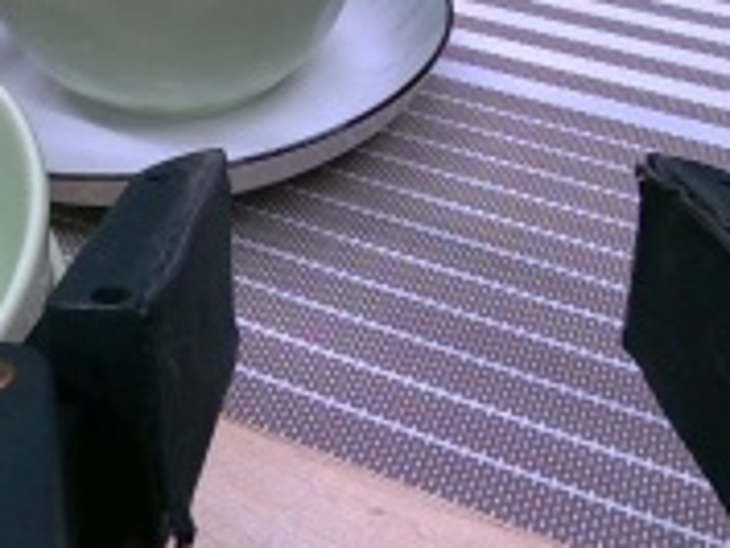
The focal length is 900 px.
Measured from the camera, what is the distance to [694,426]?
9.1cm

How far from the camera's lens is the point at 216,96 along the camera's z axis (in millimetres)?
245

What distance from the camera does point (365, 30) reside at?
0.30 meters

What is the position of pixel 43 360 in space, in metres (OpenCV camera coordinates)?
(-0.025, 0.007, 0.069)

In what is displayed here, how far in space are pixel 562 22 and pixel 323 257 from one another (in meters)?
0.15

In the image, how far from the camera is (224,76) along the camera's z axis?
23.8 centimetres

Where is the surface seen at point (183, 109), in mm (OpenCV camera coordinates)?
(-51, -46, 247)

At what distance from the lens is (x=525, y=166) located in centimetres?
26.7

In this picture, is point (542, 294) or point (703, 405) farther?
point (542, 294)

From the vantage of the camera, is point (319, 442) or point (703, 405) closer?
point (703, 405)

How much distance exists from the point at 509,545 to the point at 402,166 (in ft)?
0.40

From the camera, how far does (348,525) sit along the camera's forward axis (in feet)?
0.60

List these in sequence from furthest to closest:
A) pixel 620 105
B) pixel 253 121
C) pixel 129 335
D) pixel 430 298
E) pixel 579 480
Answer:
pixel 620 105 > pixel 253 121 > pixel 430 298 > pixel 579 480 > pixel 129 335

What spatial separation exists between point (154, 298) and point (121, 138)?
7.81 inches

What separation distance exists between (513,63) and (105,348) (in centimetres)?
26.1

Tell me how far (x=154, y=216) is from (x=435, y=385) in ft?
0.44

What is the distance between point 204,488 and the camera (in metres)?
0.19

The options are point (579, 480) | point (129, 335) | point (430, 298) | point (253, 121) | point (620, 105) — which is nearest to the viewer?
point (129, 335)

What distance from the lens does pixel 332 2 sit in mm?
245

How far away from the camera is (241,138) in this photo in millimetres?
259

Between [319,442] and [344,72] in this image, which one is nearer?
[319,442]

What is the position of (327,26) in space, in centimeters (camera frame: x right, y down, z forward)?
(-1.1, -7.2, 25.4)
